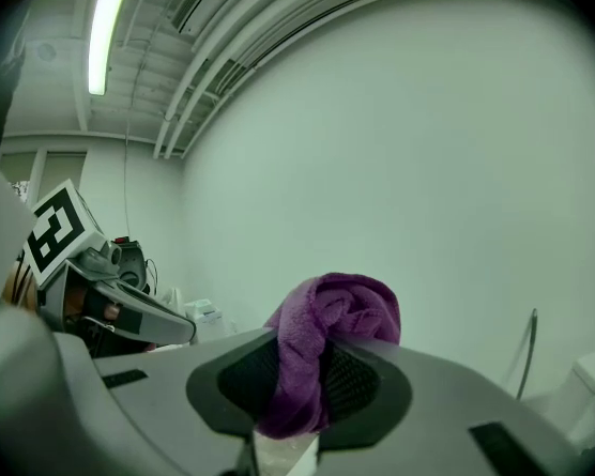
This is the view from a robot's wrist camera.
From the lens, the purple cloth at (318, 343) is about 8.2 centimeters away.
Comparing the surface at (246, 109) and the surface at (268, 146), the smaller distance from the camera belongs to the surface at (268, 146).
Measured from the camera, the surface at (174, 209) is 206.0 centimeters away.
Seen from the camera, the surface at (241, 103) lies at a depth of 122.7 centimeters.
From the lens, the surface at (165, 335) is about 10.5 centimeters away.
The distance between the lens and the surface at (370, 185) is 61.0 centimeters.
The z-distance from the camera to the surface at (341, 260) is 68.5 centimeters.
